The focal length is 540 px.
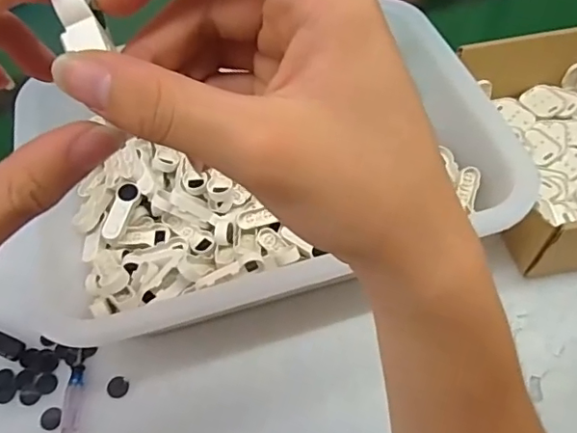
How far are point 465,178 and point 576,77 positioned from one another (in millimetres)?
198

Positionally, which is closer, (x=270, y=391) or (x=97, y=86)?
(x=97, y=86)

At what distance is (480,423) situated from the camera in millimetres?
196

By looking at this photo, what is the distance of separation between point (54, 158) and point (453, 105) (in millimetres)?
364

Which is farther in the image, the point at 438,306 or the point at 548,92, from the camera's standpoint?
the point at 548,92

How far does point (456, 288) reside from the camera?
162 millimetres

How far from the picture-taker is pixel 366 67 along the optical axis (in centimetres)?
14.1

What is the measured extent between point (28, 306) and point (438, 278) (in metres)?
0.350

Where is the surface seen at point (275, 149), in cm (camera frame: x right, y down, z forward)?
(-0.3, -1.7, 13.5)

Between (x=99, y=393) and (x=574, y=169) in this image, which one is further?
(x=574, y=169)

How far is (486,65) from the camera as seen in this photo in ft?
1.604

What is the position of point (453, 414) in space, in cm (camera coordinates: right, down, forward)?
(5.9, 7.0, 19.3)

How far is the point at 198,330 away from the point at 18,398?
13.3cm

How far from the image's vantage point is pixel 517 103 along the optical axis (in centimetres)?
51.9

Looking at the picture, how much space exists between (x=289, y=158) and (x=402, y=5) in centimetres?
37.3

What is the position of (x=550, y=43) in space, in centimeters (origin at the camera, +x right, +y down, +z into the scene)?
(23.9, -15.7, 49.7)

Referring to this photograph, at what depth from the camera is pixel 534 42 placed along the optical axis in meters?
0.493

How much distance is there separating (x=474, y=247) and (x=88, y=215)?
13.02 inches

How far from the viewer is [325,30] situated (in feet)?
0.457

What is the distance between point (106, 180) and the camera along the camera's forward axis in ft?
1.451

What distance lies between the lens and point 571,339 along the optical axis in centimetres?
39.6

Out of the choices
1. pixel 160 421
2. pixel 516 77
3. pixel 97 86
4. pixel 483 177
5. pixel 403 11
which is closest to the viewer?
pixel 97 86

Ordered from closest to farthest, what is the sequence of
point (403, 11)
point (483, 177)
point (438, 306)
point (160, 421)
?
1. point (438, 306)
2. point (160, 421)
3. point (483, 177)
4. point (403, 11)
